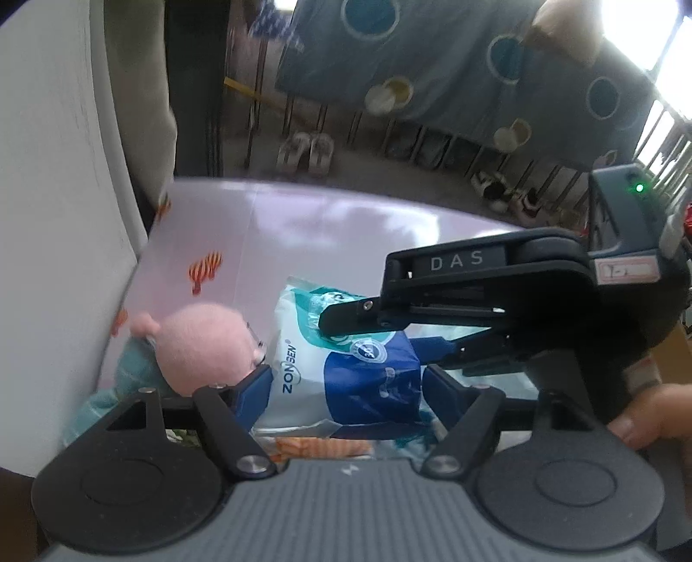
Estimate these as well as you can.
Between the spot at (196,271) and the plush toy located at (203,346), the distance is fifteen centimetres.
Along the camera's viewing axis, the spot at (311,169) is one hundred sixteen centimetres out.
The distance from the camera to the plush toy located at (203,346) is twenty-two centimetres.
